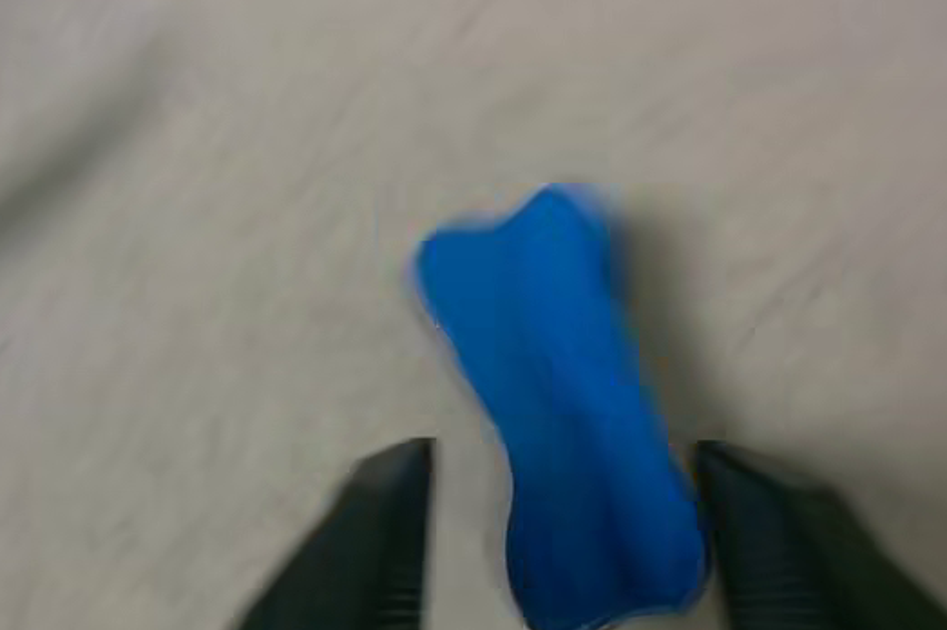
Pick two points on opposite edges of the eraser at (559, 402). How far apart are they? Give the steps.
Actual size ≈ 7.0 cm
Opposite edges: (503, 217), (625, 619)
Size in the image = √((625 − 503)² + (619 − 217)²) = 420 px
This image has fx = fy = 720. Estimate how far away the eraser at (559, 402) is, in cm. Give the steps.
Distance from the camera = focal length × actual size ÷ size in the image = 720 × 7.0 ÷ 420 = 12.0 cm
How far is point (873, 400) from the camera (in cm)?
12.3
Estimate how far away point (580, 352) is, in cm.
11.4
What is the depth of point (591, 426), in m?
0.109
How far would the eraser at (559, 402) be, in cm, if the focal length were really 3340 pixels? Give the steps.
Distance from the camera = focal length × actual size ÷ size in the image = 3340 × 7.0 ÷ 420 = 55.7 cm
